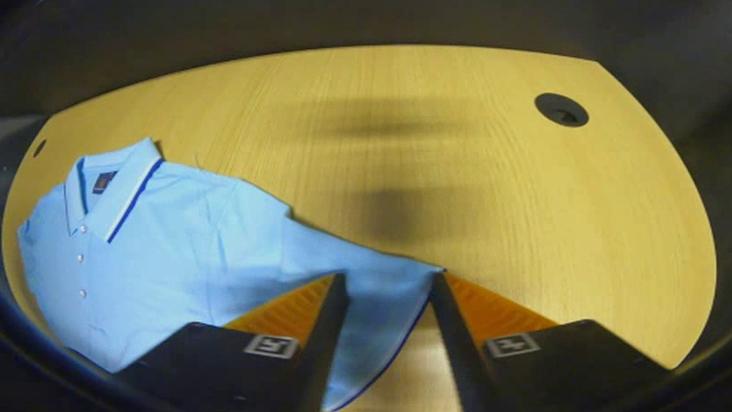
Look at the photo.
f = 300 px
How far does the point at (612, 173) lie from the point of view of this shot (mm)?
Estimated at 201 mm.
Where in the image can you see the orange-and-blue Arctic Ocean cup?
The camera can't see the orange-and-blue Arctic Ocean cup from here.
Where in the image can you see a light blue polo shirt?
(170, 240)
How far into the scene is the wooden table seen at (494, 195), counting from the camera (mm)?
That's 201 mm.
